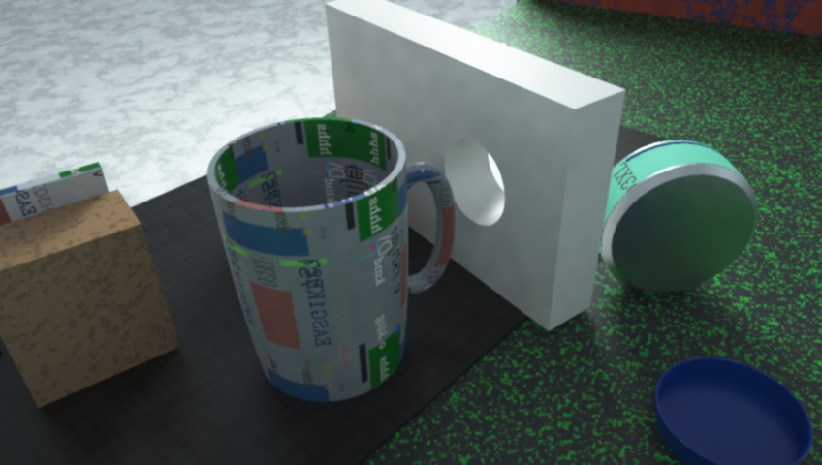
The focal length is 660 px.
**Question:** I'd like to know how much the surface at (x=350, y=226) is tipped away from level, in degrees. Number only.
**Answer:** 90

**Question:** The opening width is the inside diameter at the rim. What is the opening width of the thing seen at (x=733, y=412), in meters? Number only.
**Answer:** 0.064

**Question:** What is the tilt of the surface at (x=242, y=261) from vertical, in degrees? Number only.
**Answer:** 1

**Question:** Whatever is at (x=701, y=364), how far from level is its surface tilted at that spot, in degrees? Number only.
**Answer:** 79

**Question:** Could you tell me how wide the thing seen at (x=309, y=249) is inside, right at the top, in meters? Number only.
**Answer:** 0.081

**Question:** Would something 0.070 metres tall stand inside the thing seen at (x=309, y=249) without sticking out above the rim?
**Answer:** Yes.

